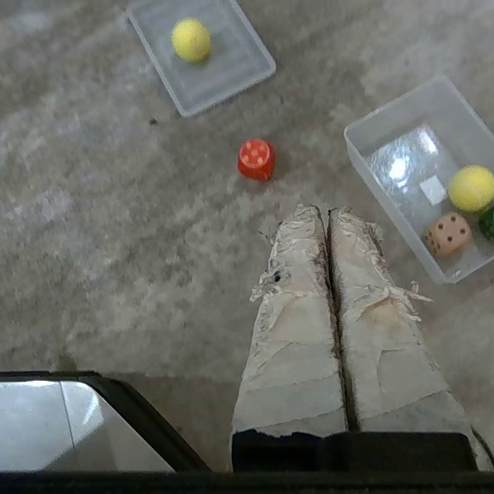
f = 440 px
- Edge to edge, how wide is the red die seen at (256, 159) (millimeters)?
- 57 millimeters.
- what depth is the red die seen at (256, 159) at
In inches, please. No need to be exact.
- 26 inches.
